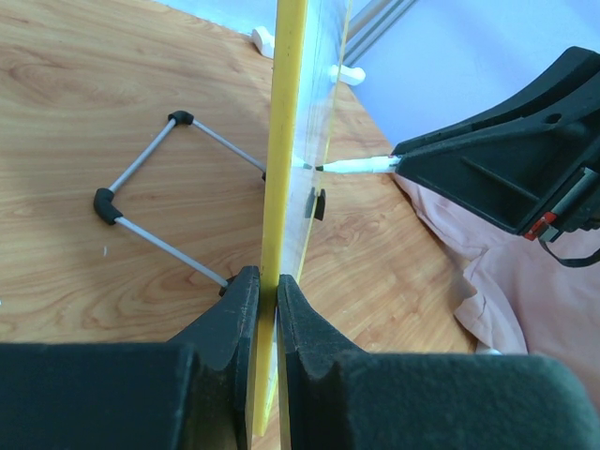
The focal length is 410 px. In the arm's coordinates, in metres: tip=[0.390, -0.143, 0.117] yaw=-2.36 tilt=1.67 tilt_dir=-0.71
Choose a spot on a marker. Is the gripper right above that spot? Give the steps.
Marker: pixel (380, 164)
Where the gripper would land: (140, 385)
Error right in the picture ≈ 0.061 m
Error up in the picture ≈ 0.104 m
Picture right, in the arm's axes = (cos(yaw), sin(yaw)) = (cos(-2.36), sin(-2.36)) = (-0.710, -0.704)
Picture up, in the arm's axes = (-sin(yaw), cos(yaw)) = (0.704, -0.710)
Move = error right × picture right + error up × picture up = 0.061 × (-0.710, -0.704) + 0.104 × (0.704, -0.710) = (0.030, -0.117) m
Goal = tip + move = (0.390, -0.143) + (0.030, -0.117) = (0.420, -0.260) m
Distance to move = √(0.030² + (-0.117)²) = 0.121 m
Lined up (within 0.02 m)? 0.121 ≥ 0.02, so no
